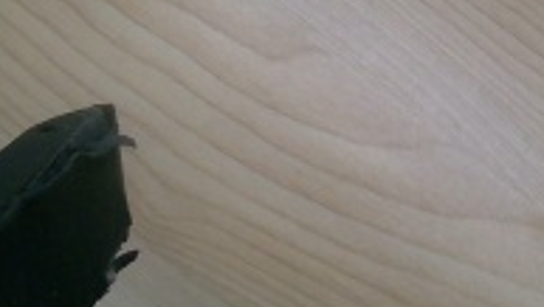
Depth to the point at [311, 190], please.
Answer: about 20.4 cm
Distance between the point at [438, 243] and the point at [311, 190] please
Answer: about 4.6 cm
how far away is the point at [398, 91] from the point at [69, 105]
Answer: about 10.7 cm
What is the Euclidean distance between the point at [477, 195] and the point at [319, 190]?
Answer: about 5.4 cm
